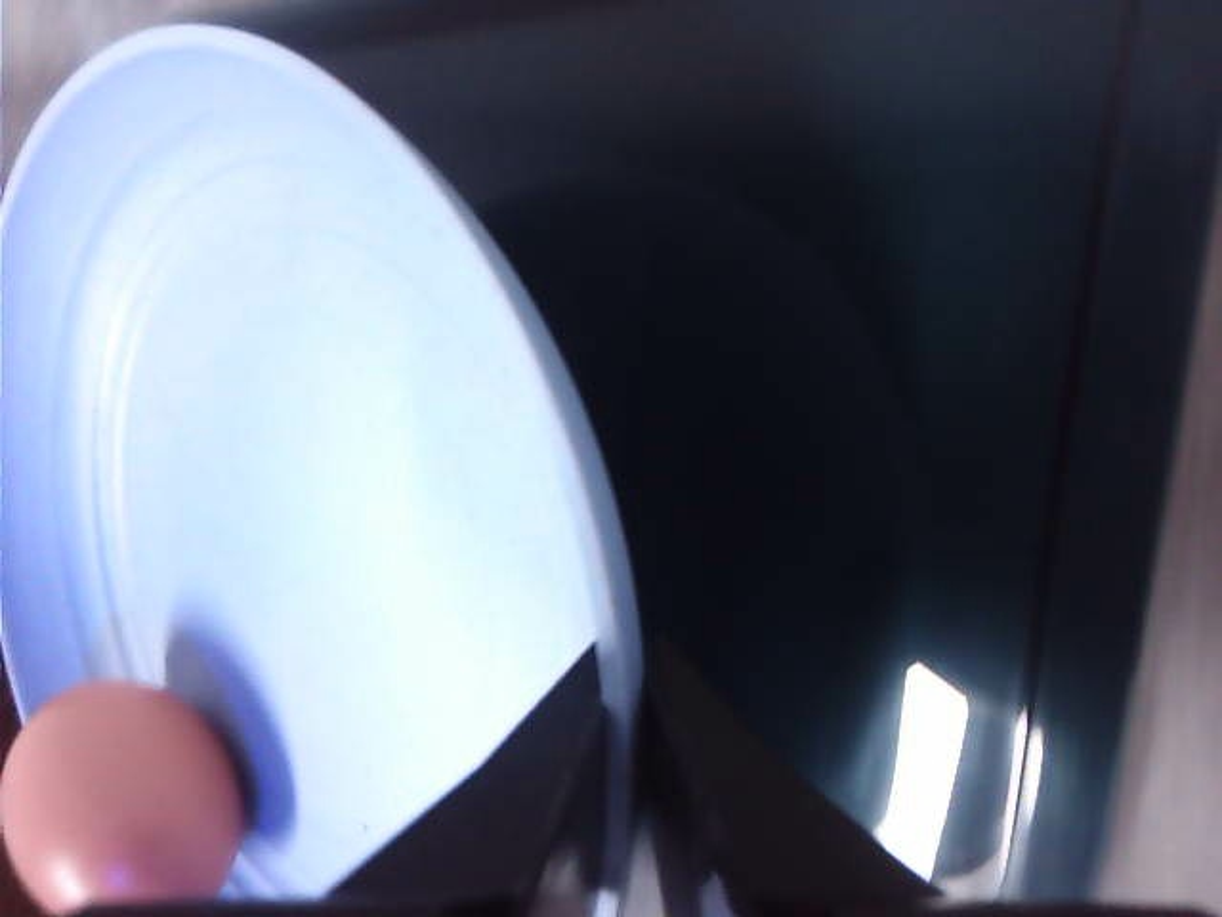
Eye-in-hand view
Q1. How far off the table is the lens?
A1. Roughly 5 inches.

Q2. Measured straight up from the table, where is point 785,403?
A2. Roughly 0 inches.

